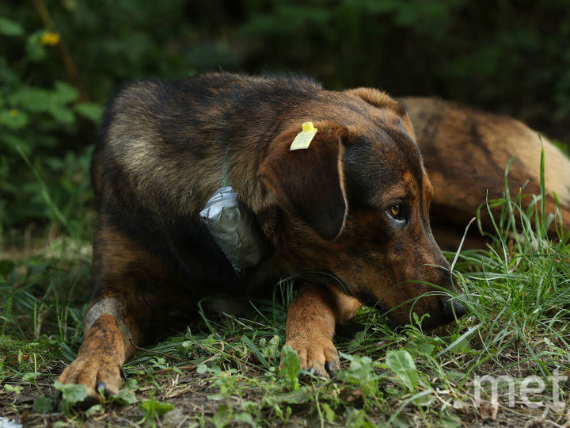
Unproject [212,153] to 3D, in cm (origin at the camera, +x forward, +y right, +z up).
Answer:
(297, -32, 27)

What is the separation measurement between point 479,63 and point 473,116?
2.42 metres

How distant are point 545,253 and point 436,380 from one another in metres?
1.01

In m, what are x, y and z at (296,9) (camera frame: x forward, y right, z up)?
(6.26, 0.11, 1.91)

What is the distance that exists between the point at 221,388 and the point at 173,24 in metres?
6.53

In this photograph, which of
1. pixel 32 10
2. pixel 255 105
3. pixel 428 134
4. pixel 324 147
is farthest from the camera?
pixel 32 10

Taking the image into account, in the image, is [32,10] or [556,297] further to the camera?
[32,10]

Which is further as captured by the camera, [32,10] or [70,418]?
[32,10]

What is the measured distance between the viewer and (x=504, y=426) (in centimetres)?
218

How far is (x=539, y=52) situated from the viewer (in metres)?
6.45

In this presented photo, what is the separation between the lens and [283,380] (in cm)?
232

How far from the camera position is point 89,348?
264 centimetres

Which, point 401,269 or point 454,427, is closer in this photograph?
point 454,427

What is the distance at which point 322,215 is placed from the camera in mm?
2421

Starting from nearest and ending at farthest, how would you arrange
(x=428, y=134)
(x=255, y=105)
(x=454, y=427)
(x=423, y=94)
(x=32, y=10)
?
(x=454, y=427), (x=255, y=105), (x=428, y=134), (x=32, y=10), (x=423, y=94)

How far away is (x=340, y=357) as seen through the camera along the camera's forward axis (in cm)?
255

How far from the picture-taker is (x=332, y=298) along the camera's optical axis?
289 centimetres

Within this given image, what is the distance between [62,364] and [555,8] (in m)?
5.54

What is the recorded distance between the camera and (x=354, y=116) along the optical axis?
2854 millimetres

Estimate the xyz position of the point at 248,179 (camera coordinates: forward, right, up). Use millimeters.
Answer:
(2779, -149, 142)

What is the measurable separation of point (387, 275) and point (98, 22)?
4.60 meters

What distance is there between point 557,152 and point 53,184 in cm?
364

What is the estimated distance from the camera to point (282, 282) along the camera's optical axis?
2996 millimetres
